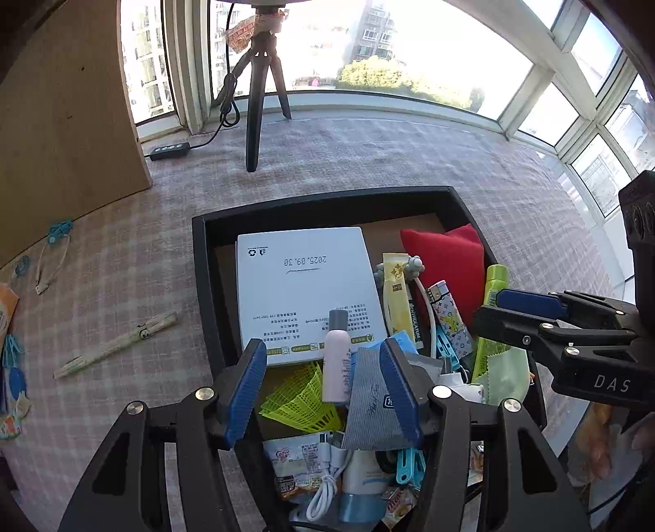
> Tell me the distance from the camera to pixel (538, 277). In centimetres, please.
32.9cm
> how far away is pixel (398, 191) from the camera in this shot
In centimetres, please.
26.9cm
> What distance separates pixel (353, 126) from the camera? In centimetres, please.
38.9cm
> depth of pixel (288, 452)
In centimetres, please.
16.3cm
